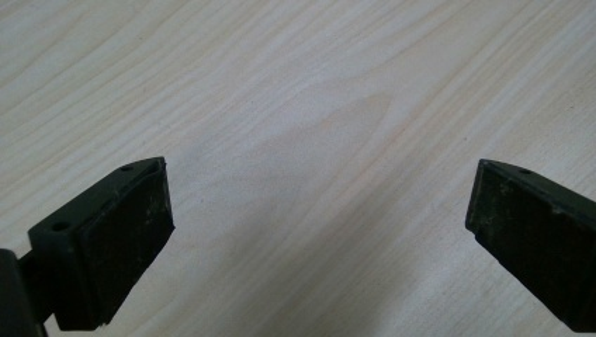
### Judging from the image, how far is the spot at pixel (537, 73) from the spot at pixel (553, 274)? (Unit: inches) Number only.
4.8

### Is the spot at pixel (33, 201) more than 4 inches from where the picture was taken?
yep

### How far back from the lens is the spot at pixel (565, 32)? (Unit: inches) Number only.
5.9

### How far is the spot at pixel (366, 271) located from the spot at pixel (399, 243)? (Unit: inches) Number only.
0.7

### Q: distance between the spot at pixel (0, 143) and the spot at pixel (565, 32)? (Unit: inches) Number only.
11.0

